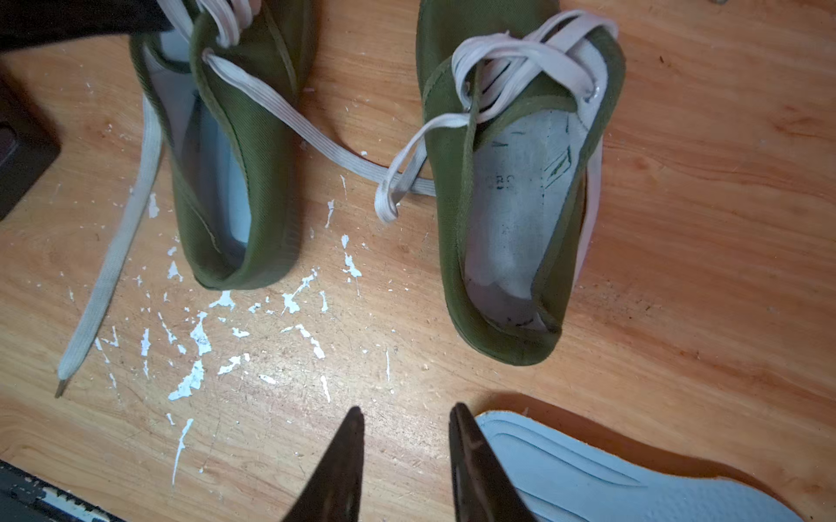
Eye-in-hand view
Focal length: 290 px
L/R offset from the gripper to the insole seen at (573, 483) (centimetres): 11.2 right
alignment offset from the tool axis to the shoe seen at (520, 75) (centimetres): 5.2 right, 9.7 up
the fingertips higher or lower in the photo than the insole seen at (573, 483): higher
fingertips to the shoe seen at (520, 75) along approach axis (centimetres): 10.0
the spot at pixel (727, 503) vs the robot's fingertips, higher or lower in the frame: lower
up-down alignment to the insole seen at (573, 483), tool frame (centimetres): 13.4 down
